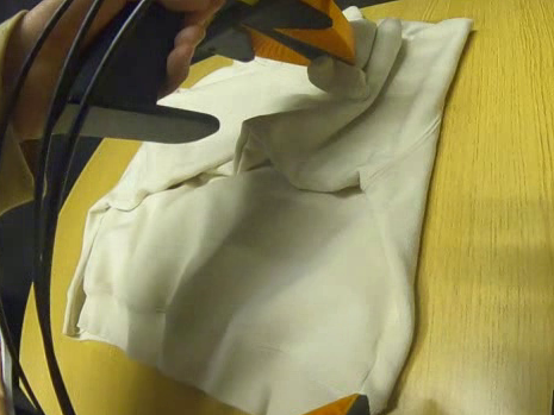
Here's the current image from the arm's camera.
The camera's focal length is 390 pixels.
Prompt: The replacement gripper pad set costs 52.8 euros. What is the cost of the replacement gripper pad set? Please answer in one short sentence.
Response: The replacement gripper pad set costs 52.8 euros.

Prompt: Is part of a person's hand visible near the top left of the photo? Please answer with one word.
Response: Yes

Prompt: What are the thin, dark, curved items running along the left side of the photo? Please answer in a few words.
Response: Black cables

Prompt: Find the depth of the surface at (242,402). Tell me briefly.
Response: Estimated at 222 mm.

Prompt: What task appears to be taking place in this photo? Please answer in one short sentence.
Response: A garment appears to be being folded or arranged on a table with a gripper.

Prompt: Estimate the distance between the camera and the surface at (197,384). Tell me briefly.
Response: Somewhere near 251 mm.

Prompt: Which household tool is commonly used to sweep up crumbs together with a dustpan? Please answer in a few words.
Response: A small hand brush

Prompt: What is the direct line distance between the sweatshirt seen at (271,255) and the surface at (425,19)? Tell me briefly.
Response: I'd say 375 mm.

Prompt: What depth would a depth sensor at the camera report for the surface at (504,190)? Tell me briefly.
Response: Depth: 204 mm.

